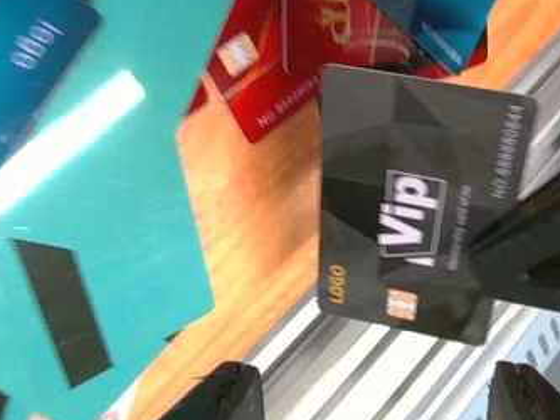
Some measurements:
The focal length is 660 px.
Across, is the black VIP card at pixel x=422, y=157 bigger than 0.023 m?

Yep

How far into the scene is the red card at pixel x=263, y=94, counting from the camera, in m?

Approx. 0.198 m

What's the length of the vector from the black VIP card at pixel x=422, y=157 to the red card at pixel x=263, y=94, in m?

Approx. 0.056 m

